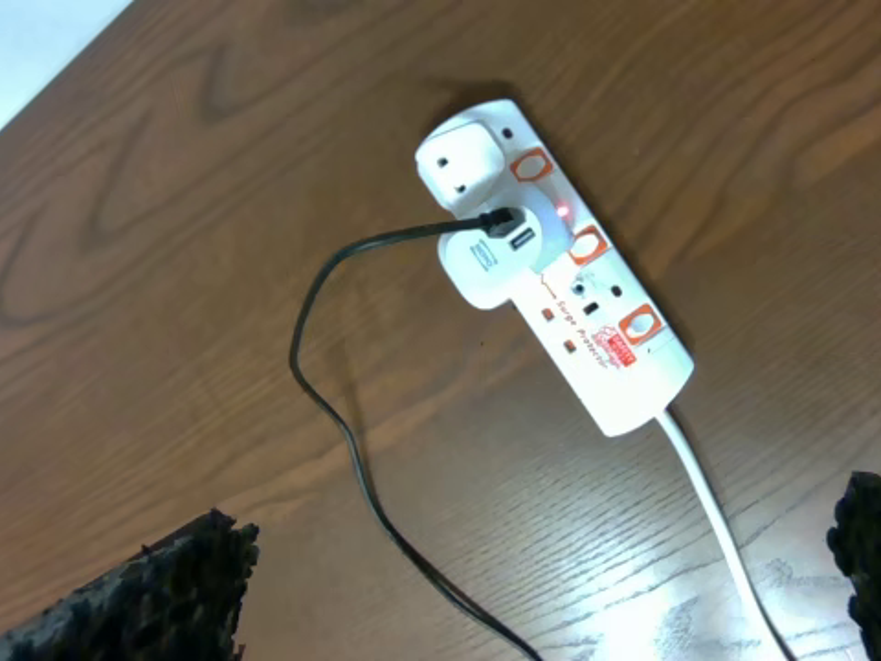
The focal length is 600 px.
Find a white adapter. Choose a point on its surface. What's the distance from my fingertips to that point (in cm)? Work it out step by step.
Where the fingertips would meet: at (514, 546), depth ≈ 9.5 cm
White adapter: at (551, 267), depth ≈ 33.8 cm
Ahead = object depth - fingertip depth = 33.8 - 9.5 = 24.3 cm
Right of the fingertips ≈ 2.1 cm
Down from the fingertips ≈ -6.9 cm
Total distance = √(ahead² + right² + down²) = √(24.3² + 2.1² + (-6.9)²) = 25.3 cm
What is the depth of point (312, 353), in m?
0.41
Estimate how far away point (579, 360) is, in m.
0.34
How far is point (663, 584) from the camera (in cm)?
37.4
